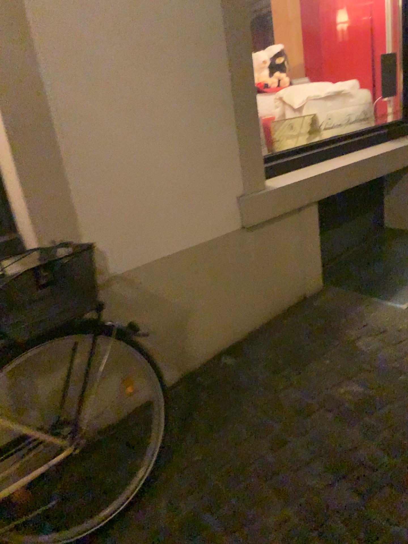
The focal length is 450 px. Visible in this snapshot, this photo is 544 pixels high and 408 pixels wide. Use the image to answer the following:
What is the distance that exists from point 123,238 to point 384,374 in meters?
1.25

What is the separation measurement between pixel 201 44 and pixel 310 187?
0.96 metres

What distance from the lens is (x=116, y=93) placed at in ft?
5.51

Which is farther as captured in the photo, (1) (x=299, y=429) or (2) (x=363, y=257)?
(2) (x=363, y=257)

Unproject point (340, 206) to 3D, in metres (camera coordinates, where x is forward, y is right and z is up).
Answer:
(3.06, 0.93, 0.41)

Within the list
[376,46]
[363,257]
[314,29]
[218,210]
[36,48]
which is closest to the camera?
[36,48]

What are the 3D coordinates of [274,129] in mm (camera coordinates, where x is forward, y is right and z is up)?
(3076, 484, 929)

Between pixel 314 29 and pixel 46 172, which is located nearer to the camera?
pixel 46 172

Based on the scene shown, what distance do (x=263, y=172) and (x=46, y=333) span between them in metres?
1.67

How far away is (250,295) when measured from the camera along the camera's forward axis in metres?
2.36

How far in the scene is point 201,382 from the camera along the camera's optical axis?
210 centimetres

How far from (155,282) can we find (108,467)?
747 mm

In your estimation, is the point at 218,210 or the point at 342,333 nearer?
the point at 218,210

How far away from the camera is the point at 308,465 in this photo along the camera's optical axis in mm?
1582

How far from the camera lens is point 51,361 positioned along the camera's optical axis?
1.67 metres

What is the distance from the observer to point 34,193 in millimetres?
1554

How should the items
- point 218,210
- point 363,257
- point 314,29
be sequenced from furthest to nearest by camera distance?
point 314,29 → point 363,257 → point 218,210

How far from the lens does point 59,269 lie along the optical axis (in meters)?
1.19

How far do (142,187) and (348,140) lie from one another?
182 cm

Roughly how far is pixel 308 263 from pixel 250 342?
2.02ft

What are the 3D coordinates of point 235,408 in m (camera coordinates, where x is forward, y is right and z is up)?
(1.91, 0.14, -0.60)

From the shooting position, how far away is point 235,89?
2047 millimetres

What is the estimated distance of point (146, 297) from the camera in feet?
6.35
